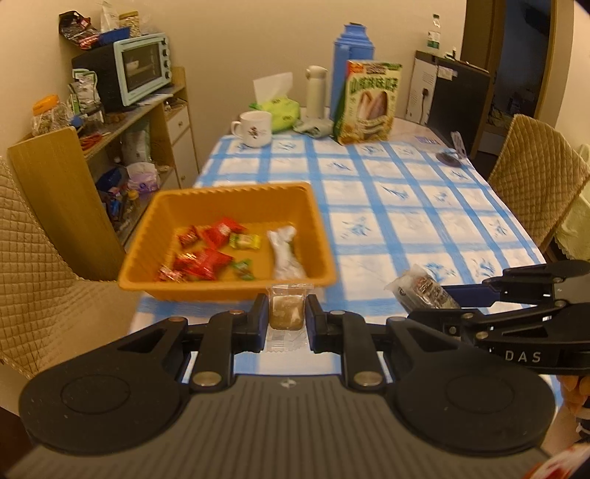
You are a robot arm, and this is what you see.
Does the point at (248,459) lie beyond 2 centimetres of the camera?
A) Yes B) No
-> A)
Does the point at (99,82) lie beyond 60 centimetres of the camera?
A) Yes B) No
-> A)
Does the point at (433,191) lie beyond 100 centimetres of the camera?
A) Yes B) No
-> B)
